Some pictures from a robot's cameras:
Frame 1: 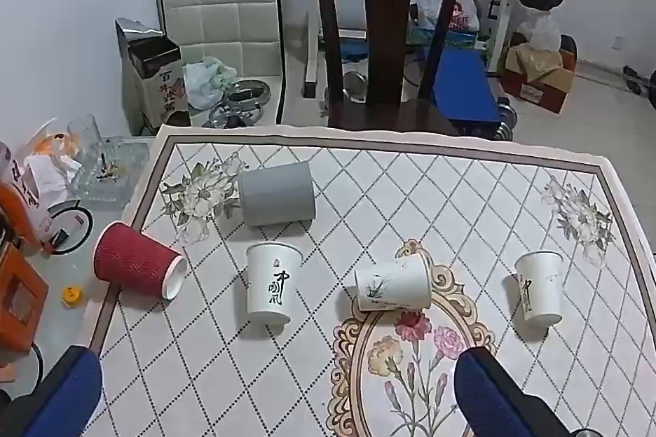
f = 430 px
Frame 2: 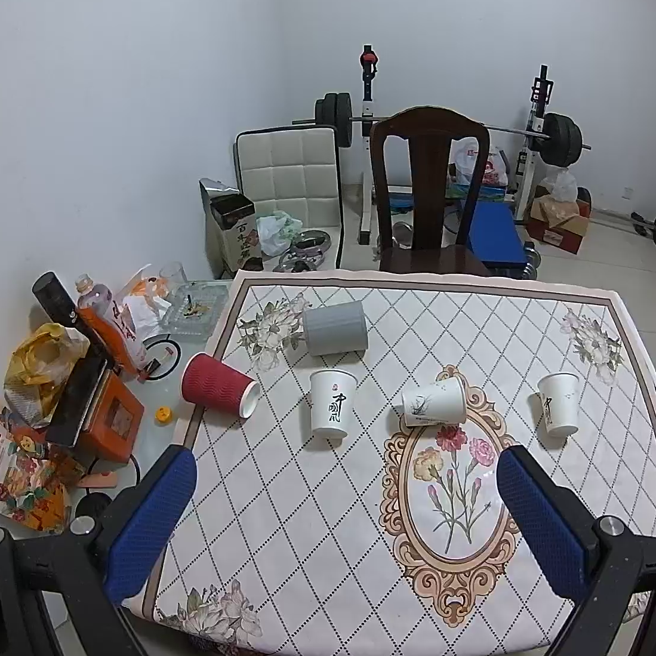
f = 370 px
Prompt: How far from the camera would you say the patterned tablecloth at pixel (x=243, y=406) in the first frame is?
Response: 18.5 inches

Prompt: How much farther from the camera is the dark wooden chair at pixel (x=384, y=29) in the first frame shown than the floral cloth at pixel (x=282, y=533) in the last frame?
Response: 27.8 inches

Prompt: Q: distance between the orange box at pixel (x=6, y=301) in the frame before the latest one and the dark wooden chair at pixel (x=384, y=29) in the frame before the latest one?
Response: 46.0 inches

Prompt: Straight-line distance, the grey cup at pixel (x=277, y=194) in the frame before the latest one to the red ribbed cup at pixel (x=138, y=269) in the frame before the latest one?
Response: 8.2 inches

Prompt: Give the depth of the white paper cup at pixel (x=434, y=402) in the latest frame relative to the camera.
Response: 19.7 inches

